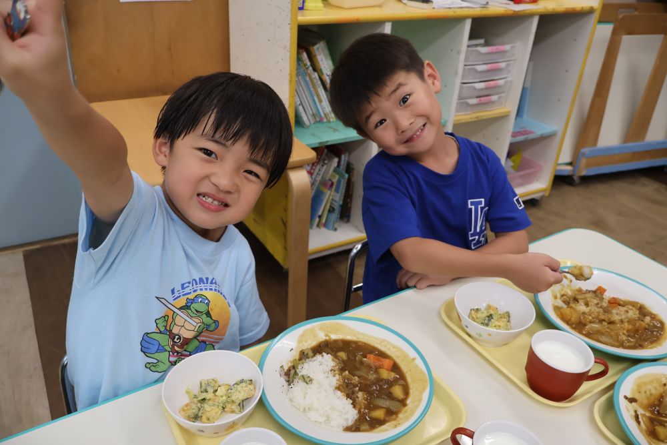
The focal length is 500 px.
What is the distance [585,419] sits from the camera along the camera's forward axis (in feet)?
2.67

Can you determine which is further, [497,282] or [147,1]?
[147,1]

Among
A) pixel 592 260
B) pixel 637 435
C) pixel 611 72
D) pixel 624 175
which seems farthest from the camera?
pixel 624 175

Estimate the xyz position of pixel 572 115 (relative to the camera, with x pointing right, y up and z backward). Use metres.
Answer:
(1.60, 0.72, -3.36)

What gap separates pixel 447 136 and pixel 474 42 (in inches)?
56.0

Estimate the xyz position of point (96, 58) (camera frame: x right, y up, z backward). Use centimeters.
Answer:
(-89, 62, -189)

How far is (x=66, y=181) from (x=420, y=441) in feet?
7.29

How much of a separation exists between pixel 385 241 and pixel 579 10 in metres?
2.22

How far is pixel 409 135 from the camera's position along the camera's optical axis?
120 cm

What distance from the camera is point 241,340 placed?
1156 millimetres

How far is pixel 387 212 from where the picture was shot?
1.20 meters

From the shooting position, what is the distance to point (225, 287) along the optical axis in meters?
1.04

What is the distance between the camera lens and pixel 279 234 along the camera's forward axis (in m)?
2.21

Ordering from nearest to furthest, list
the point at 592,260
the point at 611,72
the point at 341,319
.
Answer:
the point at 341,319 → the point at 592,260 → the point at 611,72

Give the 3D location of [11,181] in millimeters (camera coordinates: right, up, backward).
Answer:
(-1460, 188, -2279)

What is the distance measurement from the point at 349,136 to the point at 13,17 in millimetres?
1809

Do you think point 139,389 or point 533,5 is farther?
point 533,5

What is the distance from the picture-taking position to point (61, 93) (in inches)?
20.0

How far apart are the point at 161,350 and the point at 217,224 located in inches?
11.1

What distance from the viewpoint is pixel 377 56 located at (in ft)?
3.87

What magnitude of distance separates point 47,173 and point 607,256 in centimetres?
231

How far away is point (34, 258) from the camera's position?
93.2 inches

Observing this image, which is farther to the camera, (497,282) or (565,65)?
(565,65)
